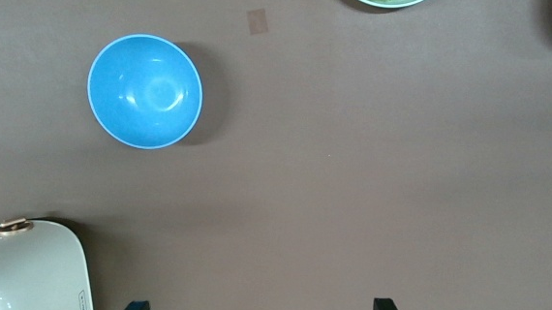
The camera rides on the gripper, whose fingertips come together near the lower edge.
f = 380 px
Q: so is the white toaster at column 29, row 293 left of the tool tip or what
Format: JSON
A: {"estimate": true}
Q: If we only count the gripper's forward direction, how far is the white toaster at column 29, row 293 from the fingertips (inches)? Format: JSON
A: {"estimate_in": 9}
